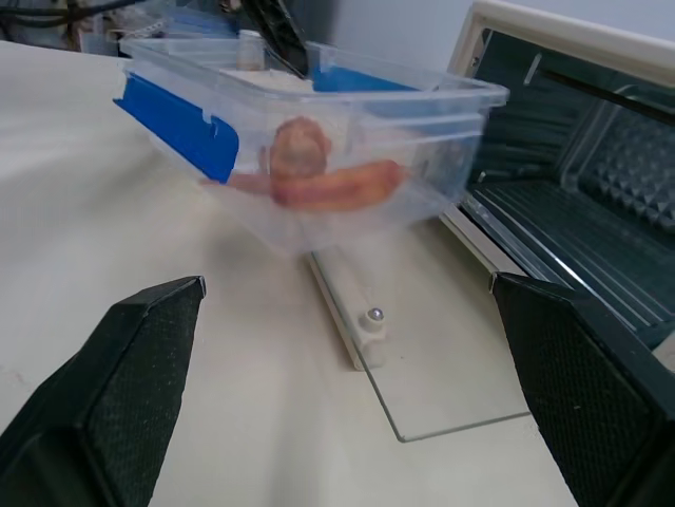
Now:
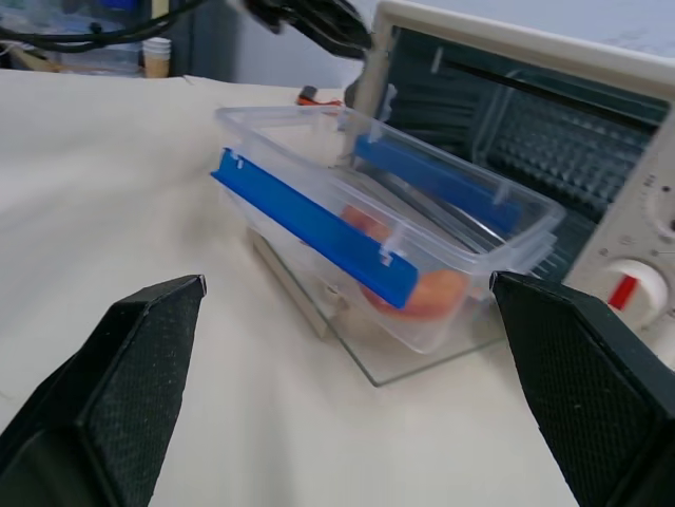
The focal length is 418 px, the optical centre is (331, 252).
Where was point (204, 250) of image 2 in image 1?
[249, 253]
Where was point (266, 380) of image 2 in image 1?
[281, 408]
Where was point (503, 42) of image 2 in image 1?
[614, 54]
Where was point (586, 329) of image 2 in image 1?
on the gripper
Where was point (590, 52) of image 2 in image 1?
out of view
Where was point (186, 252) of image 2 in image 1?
[230, 253]
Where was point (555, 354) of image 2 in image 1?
on the gripper
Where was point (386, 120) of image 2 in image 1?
hidden
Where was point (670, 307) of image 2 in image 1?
out of view
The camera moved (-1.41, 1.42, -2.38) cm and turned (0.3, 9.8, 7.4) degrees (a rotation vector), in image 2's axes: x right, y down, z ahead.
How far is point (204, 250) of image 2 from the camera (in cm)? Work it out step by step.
Same point in image 1: (249, 253)
Lens distortion: small
Without the rotation = (249, 253) rotated by (-0.3, -9.8, -7.4) degrees = (173, 271)
Shift in x = 173 − 204 = -31 px
Pixels from centre = 173 − 331 = -158 px
Depth = (focal length × move right − pixels from centre × move ahead) ÷ shift = (418 × (-1.41) − (-158) × (-2.38)) ÷ (-31) = (-589.38 − 376.04) ÷ (-31) = -965.42 ÷ (-31) = 31.1 cm
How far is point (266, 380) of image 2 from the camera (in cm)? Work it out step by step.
Same point in image 1: (281, 408)
Lens distortion: small
Without the rotation = (281, 408) rotated by (-0.3, -9.8, -7.4) degrees = (228, 426)
Shift in y = 426 − 380 = 46 px
Pixels from centre = 426 − 252 = 174 px
Depth = (focal length × move down − pixels from centre × move ahead) ÷ shift = (418 × 1.42 − 174 × (-2.38)) ÷ 46 = (593.56 − (-414.12)) ÷ 46 = 1007.68 ÷ 46 = 21.9 cm
